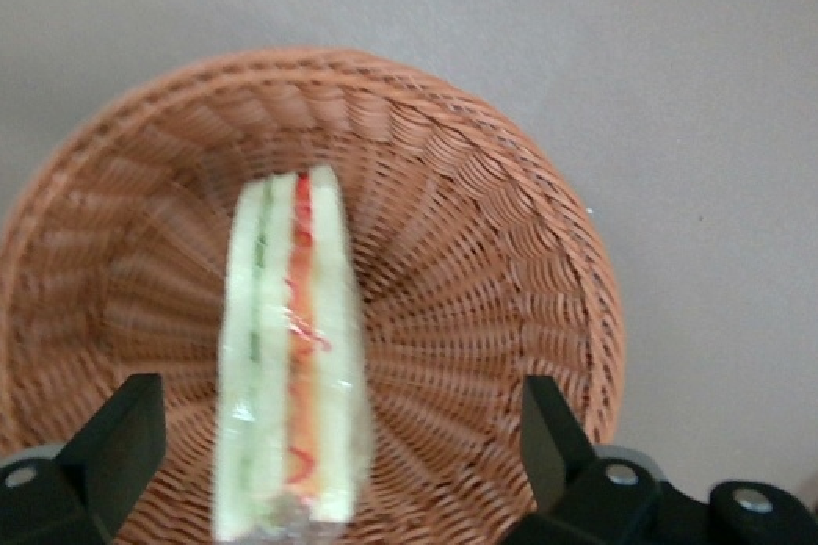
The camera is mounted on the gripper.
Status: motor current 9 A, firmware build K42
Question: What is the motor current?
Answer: 9 A

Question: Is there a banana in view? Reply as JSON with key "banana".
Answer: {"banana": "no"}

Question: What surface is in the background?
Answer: It is a plain grey surface.

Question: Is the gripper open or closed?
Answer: It is open.

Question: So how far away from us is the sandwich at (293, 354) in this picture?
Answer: About 0.233 m.

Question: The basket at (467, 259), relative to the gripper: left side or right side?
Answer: Right.

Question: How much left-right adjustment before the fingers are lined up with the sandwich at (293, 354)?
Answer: 0.025 m left.

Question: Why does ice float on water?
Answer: Ice floats because it is less dense than liquid water.

